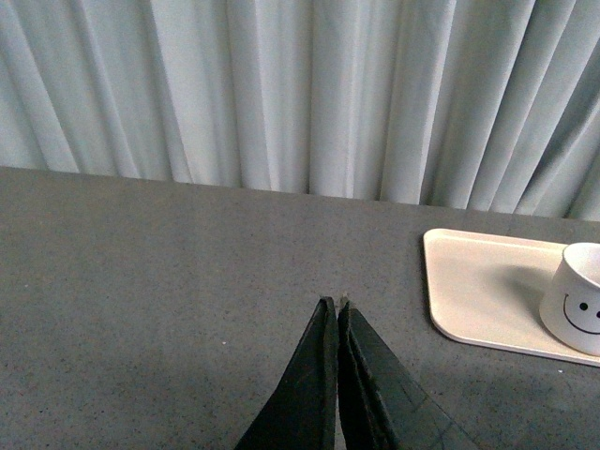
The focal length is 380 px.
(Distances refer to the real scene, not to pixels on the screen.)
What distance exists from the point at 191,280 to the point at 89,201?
0.333 m

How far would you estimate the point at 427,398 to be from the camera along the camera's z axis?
0.065 m

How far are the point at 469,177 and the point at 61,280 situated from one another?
638 mm

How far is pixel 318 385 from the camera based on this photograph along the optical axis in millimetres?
67

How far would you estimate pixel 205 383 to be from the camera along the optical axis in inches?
13.69

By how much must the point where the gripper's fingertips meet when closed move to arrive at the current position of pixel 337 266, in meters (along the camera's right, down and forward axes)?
(0.043, 0.029, 0.417)

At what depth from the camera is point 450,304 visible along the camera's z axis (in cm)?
45.4

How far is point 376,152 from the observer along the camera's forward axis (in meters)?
0.690

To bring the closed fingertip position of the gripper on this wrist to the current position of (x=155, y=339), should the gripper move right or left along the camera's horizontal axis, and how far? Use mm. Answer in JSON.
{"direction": "left", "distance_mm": 161}

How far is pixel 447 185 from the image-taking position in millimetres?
674

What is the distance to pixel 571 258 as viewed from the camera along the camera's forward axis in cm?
40.7

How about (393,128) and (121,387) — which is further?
(393,128)

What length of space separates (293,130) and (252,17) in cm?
20.2

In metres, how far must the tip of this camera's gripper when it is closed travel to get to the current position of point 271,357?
0.298

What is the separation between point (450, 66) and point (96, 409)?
0.626 metres

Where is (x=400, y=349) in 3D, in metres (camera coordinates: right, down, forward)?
(0.106, 0.124, 0.390)

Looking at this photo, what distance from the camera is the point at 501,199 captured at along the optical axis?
664 millimetres

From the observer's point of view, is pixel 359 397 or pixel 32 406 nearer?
pixel 359 397

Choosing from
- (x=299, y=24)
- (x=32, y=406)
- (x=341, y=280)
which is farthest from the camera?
(x=299, y=24)

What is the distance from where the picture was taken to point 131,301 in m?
0.445

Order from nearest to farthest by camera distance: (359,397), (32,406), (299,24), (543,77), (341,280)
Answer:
(359,397)
(32,406)
(341,280)
(543,77)
(299,24)

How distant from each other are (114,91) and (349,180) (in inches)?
17.68

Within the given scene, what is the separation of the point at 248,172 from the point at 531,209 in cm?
52.4

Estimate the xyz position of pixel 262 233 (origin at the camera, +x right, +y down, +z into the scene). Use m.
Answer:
(-0.058, 0.005, 0.589)

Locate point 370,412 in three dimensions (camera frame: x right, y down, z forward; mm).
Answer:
(13, 32, 66)

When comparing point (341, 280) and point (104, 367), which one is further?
point (341, 280)

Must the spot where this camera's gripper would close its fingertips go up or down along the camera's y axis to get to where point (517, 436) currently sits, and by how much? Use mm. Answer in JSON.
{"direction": "down", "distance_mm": 151}
